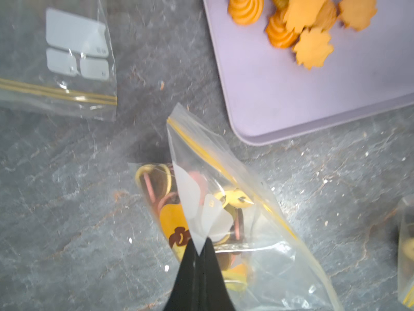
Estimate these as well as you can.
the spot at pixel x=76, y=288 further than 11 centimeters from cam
yes

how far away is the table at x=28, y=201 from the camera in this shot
20.5 centimeters

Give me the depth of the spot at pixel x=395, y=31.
22.1 centimeters

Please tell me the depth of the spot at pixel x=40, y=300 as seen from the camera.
22.0 centimeters

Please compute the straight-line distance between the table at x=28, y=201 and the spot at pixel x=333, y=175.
39.1 centimeters

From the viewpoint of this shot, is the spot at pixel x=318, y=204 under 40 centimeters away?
yes

